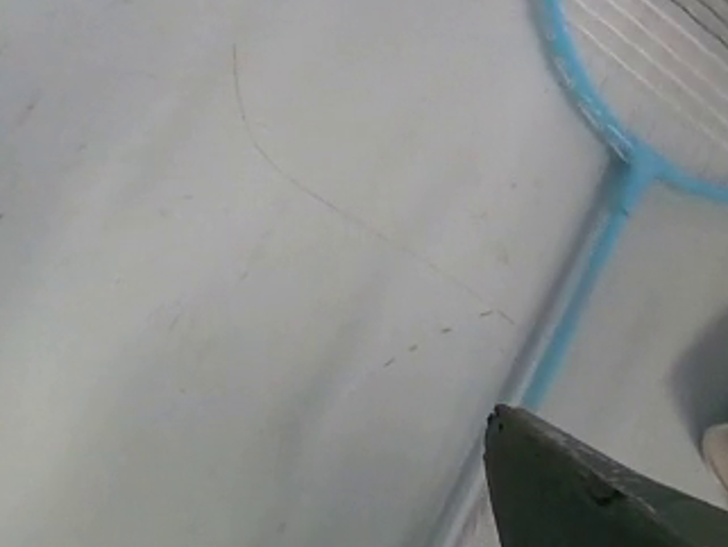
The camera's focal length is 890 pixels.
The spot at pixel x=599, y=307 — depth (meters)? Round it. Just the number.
0.38
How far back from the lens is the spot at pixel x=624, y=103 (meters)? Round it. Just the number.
0.39
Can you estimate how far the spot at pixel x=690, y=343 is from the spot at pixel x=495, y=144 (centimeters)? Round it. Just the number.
13
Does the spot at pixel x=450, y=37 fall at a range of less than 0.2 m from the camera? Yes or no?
No
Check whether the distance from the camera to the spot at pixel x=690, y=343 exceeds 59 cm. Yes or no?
No
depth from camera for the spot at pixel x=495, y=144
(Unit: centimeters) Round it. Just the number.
36
